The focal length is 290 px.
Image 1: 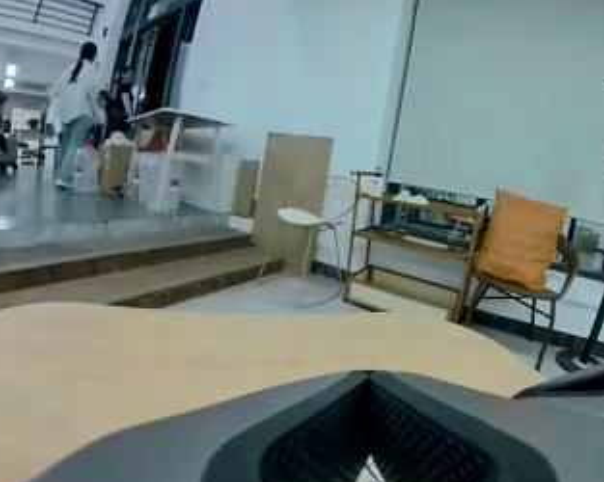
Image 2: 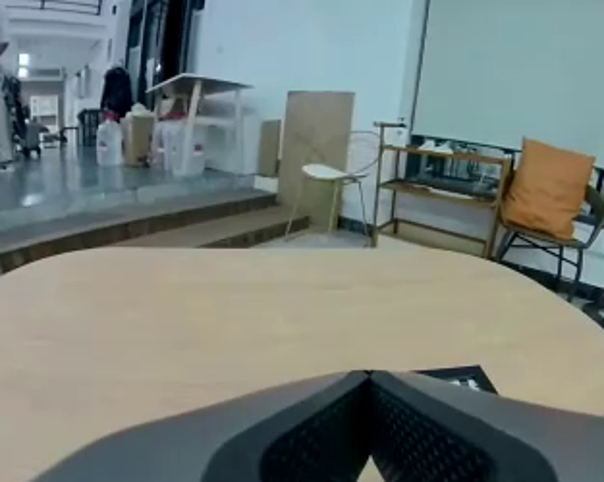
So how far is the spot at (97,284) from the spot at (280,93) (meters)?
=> Around 2.27 m.
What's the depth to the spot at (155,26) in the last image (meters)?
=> Around 4.19 m.
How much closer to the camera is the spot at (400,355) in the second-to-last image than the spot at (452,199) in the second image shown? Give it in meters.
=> 0.88 m.
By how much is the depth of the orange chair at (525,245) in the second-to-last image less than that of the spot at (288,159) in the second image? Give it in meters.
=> 1.16 m.
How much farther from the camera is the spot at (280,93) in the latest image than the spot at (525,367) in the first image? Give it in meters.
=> 1.88 m.
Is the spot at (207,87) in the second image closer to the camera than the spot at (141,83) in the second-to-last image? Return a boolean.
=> True
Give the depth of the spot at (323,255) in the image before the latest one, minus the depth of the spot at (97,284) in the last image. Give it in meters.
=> 1.74 m.
